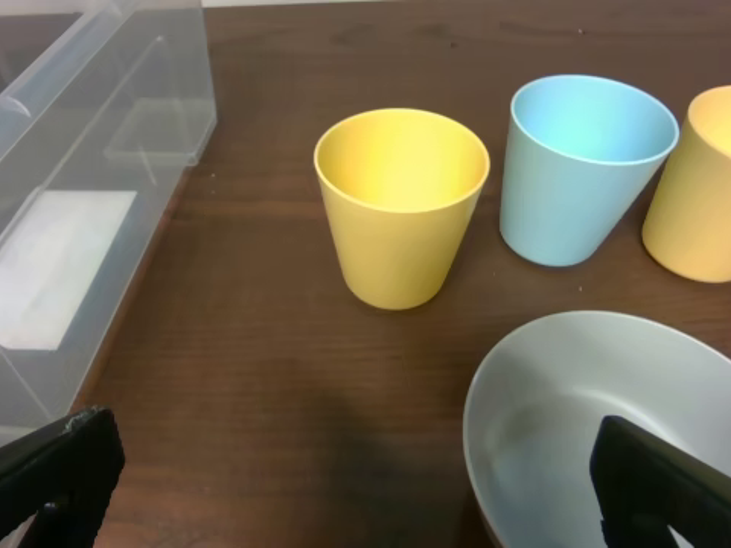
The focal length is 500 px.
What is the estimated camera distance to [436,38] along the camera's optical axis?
471 mm

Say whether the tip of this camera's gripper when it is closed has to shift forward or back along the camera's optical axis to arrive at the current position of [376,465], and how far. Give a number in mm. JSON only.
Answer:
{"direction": "forward", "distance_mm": 114}

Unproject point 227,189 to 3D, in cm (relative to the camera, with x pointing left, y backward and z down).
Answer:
(9.2, -32.6, -5.6)

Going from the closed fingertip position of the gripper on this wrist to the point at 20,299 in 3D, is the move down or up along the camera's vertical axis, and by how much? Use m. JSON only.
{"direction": "up", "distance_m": 0.025}

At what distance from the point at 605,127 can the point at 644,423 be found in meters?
0.147

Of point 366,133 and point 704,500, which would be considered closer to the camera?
point 704,500

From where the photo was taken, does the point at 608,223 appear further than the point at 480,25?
No

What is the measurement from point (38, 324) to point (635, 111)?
287mm

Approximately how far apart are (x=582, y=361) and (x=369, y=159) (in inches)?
5.31

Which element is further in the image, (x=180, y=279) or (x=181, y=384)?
(x=180, y=279)

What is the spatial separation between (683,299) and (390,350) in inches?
6.30

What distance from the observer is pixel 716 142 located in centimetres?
26.2

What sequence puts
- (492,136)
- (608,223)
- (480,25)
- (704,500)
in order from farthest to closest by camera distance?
(480,25) > (492,136) > (608,223) > (704,500)

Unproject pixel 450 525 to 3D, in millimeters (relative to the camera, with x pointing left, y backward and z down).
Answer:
(-33, -194, 99)

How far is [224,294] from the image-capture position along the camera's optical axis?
269 mm

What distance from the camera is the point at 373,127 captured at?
232 mm

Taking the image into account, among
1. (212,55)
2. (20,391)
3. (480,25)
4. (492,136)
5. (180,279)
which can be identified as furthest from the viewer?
(480,25)

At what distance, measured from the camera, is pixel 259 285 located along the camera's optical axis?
10.74 inches

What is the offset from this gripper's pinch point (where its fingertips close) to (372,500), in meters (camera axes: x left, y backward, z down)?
(-0.006, -0.105, 0.057)

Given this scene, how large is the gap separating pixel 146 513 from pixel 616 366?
20.6 centimetres

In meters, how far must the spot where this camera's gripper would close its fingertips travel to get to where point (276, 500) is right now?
0.124

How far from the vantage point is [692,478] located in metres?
0.070

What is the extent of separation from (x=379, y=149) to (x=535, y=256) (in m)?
0.108

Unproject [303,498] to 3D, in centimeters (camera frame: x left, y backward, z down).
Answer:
(2.5, -20.0, 9.1)

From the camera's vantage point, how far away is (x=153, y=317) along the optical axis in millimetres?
258

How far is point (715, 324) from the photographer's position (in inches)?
10.08

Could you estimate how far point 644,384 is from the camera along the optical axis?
0.710ft
